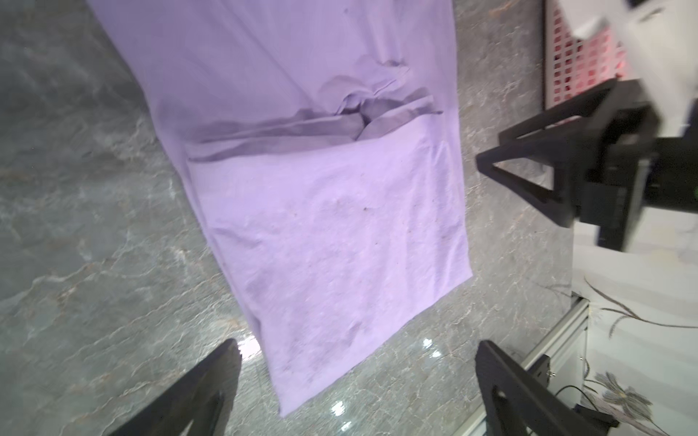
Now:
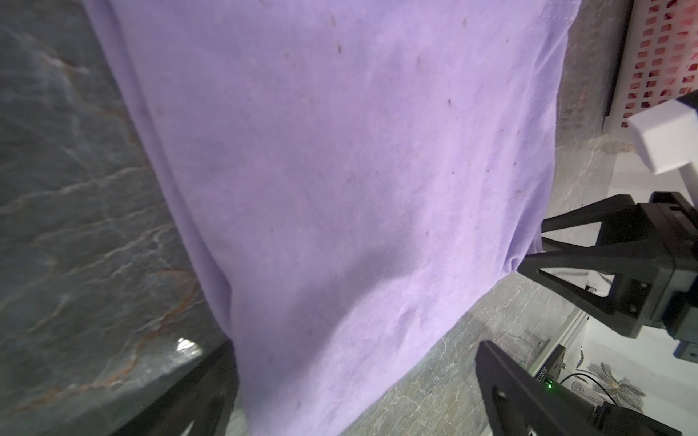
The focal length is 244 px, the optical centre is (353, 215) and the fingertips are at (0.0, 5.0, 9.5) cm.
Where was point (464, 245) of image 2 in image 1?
[394, 281]
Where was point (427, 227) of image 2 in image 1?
[360, 278]
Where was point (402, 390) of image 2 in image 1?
[362, 385]
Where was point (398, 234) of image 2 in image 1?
[340, 286]
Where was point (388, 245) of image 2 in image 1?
[335, 292]
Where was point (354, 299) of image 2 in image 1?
[318, 323]
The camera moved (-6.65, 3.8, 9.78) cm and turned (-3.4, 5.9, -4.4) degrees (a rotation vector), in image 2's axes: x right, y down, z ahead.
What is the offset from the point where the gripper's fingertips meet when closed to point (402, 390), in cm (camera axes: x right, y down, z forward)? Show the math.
In image 1: (362, 385)
Lens distortion: small
With the camera's turn undone = (362, 385) rotated by (3.4, -5.9, 4.4) degrees = (325, 364)
Disparity in x = 325 - 402 = -77 px
Pixels from centre = 325 - 353 = -28 px
Depth = (focal length * move right - pixels from centre * move ahead) / disparity = (244 * (-6.65) - (-28) * 9.78) / (-77) = (-1622.6 - (-273.84)) / (-77) = -1348.76 / (-77) = 17.5 cm
Right of the camera: about 3.5 cm
Down from the camera: about 11.7 cm
From the fingertips = (right, down, depth) - fingertips = (3.5, 11.7, 17.5) - (0.0, 5.0, 9.5) = (3.5, 6.7, 8.0) cm
Between the fingers? no
